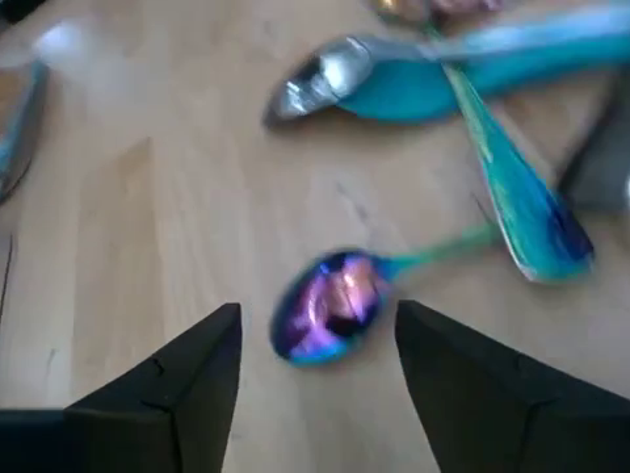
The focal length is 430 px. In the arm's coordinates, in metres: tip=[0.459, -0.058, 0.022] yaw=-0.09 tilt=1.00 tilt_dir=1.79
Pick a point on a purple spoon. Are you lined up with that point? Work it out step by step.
Purple spoon: at (328, 304)
Where the gripper would land if lowered straight down: (339, 337)
Offset right in the picture ≈ -0.002 m
Offset up in the picture ≈ 0.010 m
Picture right, in the arm's axes = (cos(yaw), sin(yaw)) = (cos(-0.09), sin(-0.09)) = (0.996, -0.090)
Picture up, in the arm's axes = (-sin(yaw), cos(yaw)) = (0.090, 0.996)
Move = offset right · picture right + offset up · picture up = -0.002 · (0.996, -0.090) + 0.010 · (0.090, 0.996) = (-0.001, 0.010) m
Target = tip + move = (0.459, -0.058) + (-0.001, 0.010) = (0.458, -0.048) m
Length of the move = √((-0.001)² + 0.010²) = 0.010 m
Lined up (within 0.02 m)? 0.010 < 0.02, so yes
